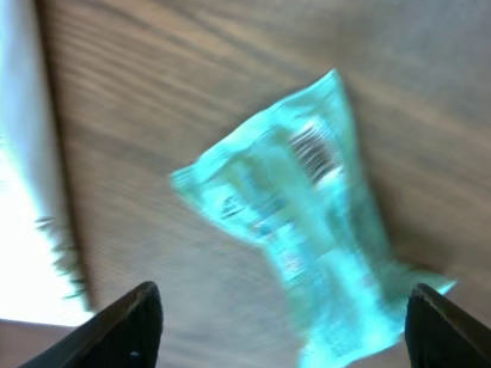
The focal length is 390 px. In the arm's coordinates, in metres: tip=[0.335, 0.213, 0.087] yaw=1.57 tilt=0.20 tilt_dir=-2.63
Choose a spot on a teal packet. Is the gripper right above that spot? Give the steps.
Teal packet: at (276, 185)
Going straight down, the gripper lands at: (300, 195)
Gap right in the picture: about -0.011 m
Gap up in the picture: about 0.004 m
Picture right, in the arm's axes = (cos(yaw), sin(yaw)) = (cos(1.57), sin(1.57)) = (0.001, 1.000)
Picture up, in the arm's axes = (-sin(yaw), cos(yaw)) = (-1.000, 0.001)
Move = gap right * picture right + gap up * picture up = -0.011 * (0.001, 1.000) + 0.004 * (-1.000, 0.001) = (-0.004, -0.011) m
Target = tip + move = (0.335, 0.213) + (-0.004, -0.011) = (0.331, 0.202) m
Distance to move = sqrt((-0.004)^2 + (-0.011)^2) = 0.012 m
Lined up (within 0.02 m)? 0.012 < 0.02, so yes
